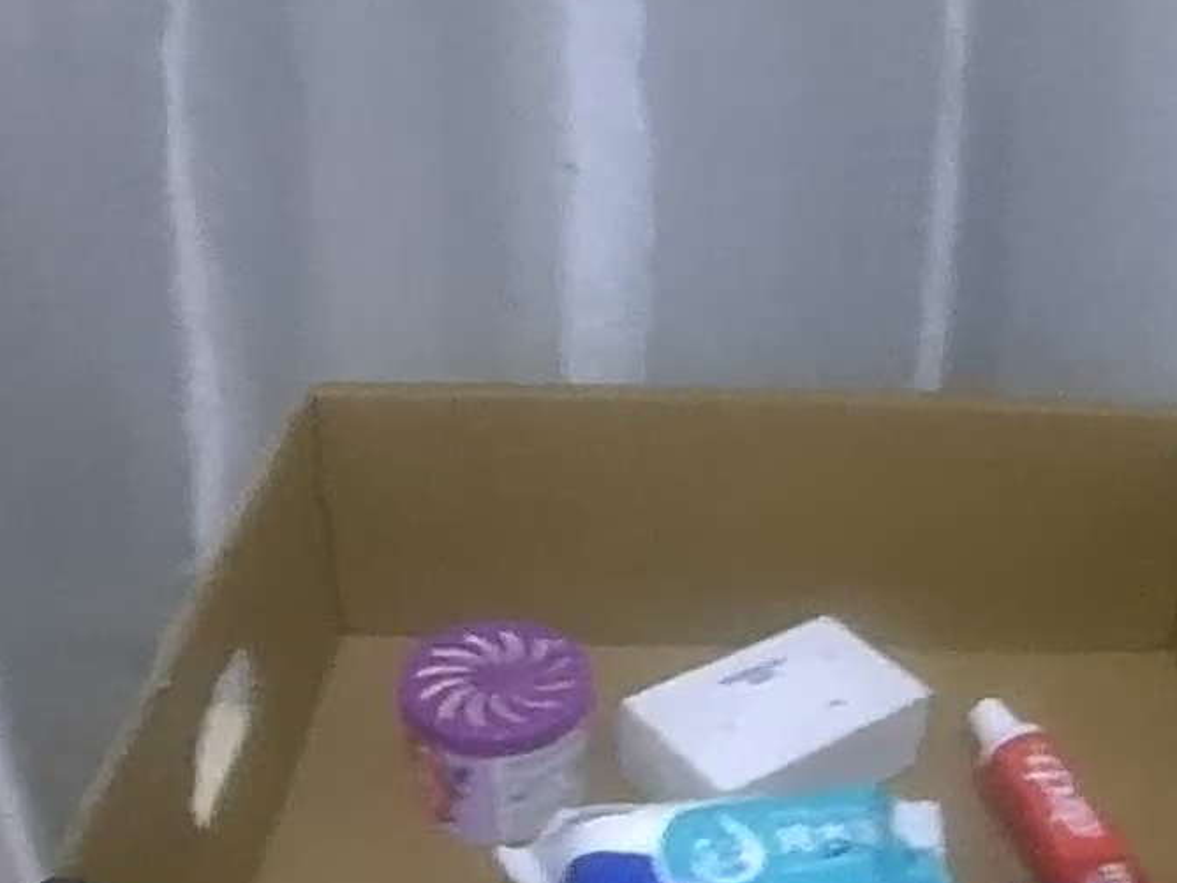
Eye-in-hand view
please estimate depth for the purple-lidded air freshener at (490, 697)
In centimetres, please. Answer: 47cm
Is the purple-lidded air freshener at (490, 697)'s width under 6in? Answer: yes
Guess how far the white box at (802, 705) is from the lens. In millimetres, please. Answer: 474mm
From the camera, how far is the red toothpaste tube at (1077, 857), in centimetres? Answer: 41cm
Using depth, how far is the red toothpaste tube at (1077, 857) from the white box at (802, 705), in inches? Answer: 5in
